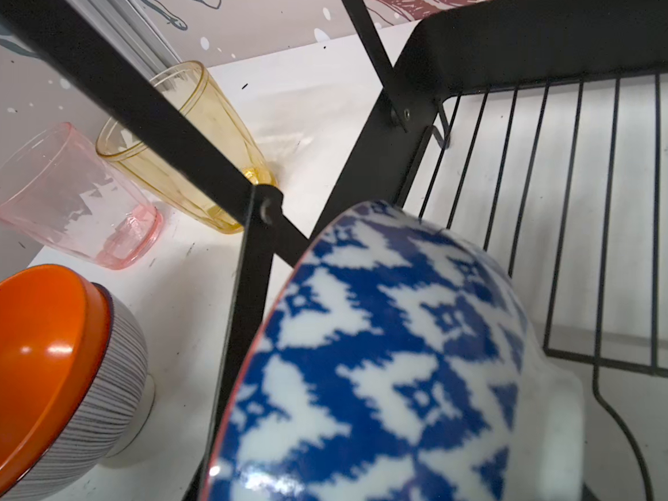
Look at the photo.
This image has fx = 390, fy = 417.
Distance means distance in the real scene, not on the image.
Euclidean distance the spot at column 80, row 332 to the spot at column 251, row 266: 5.1 in
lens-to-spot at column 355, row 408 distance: 2.5 in
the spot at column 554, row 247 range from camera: 6.0 in
